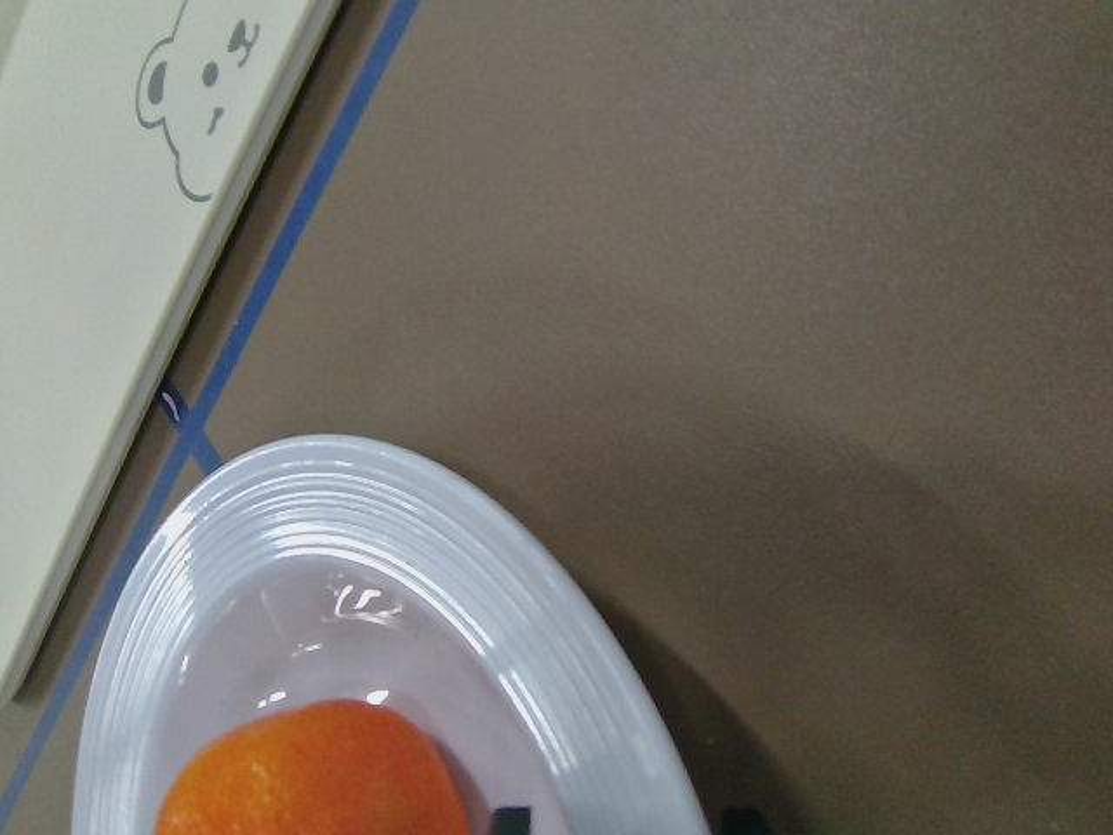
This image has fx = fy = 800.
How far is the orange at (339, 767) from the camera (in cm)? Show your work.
True span ≈ 5.4 cm
Endpoints: (186, 767), (444, 767)
Apparent span = 444 - 186 = 258 px
Distance from the camera = focal length · true span / apparent span = 800 · 5.4 / 258 = 16.7 cm
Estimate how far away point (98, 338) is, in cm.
32.7
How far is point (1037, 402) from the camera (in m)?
0.137
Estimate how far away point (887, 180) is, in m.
0.154
